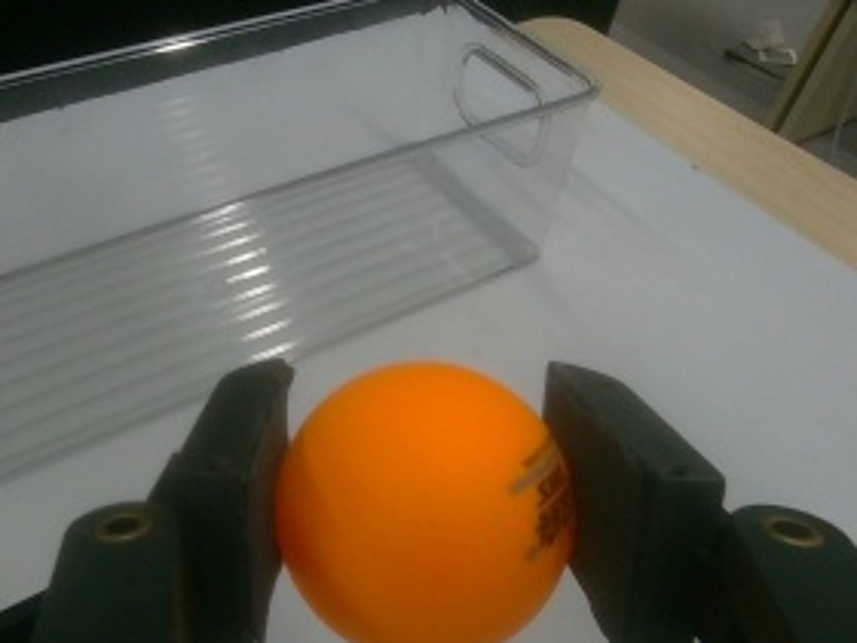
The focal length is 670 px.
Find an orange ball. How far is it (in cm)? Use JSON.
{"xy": [423, 488], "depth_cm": 7.0}
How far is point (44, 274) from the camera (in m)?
0.16
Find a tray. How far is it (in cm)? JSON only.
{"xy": [13, 249], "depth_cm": 26.0}
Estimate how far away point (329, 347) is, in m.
0.24
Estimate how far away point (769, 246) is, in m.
0.28
